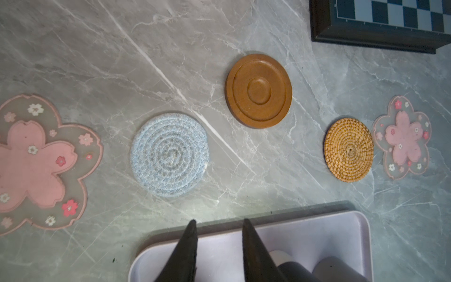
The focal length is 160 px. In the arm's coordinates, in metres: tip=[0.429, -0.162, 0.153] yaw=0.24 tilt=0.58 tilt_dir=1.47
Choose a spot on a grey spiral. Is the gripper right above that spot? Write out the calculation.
Grey spiral: pixel (169, 155)
Going straight down, the gripper lands at: (197, 184)
Gap right in the image ≈ -0.039 m
Gap up in the image ≈ 0.039 m
Image right, in the arm's axes = (cos(yaw), sin(yaw)) = (cos(0.24), sin(0.24)) = (0.971, 0.238)
Image up, in the arm's axes = (-sin(yaw), cos(yaw)) = (-0.238, 0.971)
Move = gap right * image right + gap up * image up = -0.039 * (0.971, 0.238) + 0.039 * (-0.238, 0.971) = (-0.047, 0.029) m
Goal = tip + move = (0.429, -0.162) + (-0.047, 0.029) = (0.382, -0.133) m
Distance to move = sqrt((-0.047)^2 + 0.029^2) = 0.055 m
Lined up (within 0.02 m)? 0.055 >= 0.02, so no
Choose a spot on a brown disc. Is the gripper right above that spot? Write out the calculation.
Brown disc: pixel (258, 90)
Going straight down, the gripper lands at: (197, 184)
Gap right in the image ≈ 0.094 m
Gap up in the image ≈ 0.133 m
Image right, in the arm's axes = (cos(yaw), sin(yaw)) = (cos(0.24), sin(0.24)) = (0.971, 0.238)
Image up, in the arm's axes = (-sin(yaw), cos(yaw)) = (-0.238, 0.971)
Move = gap right * image right + gap up * image up = 0.094 * (0.971, 0.238) + 0.133 * (-0.238, 0.971) = (0.060, 0.152) m
Goal = tip + move = (0.429, -0.162) + (0.060, 0.152) = (0.489, -0.010) m
Distance to move = sqrt(0.060^2 + 0.152^2) = 0.163 m
Lined up (within 0.02 m)? 0.163 >= 0.02, so no
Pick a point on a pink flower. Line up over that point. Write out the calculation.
Pink flower: pixel (36, 161)
Going straight down, the gripper lands at: (197, 184)
Gap right in the image ≈ -0.192 m
Gap up in the image ≈ 0.033 m
Image right, in the arm's axes = (cos(yaw), sin(yaw)) = (cos(0.24), sin(0.24)) = (0.971, 0.238)
Image up, in the arm's axes = (-sin(yaw), cos(yaw)) = (-0.238, 0.971)
Move = gap right * image right + gap up * image up = -0.192 * (0.971, 0.238) + 0.033 * (-0.238, 0.971) = (-0.194, -0.014) m
Goal = tip + move = (0.429, -0.162) + (-0.194, -0.014) = (0.235, -0.176) m
Distance to move = sqrt((-0.194)^2 + (-0.014)^2) = 0.195 m
Lined up to begin with (within 0.02 m)? 0.195 >= 0.02, so no
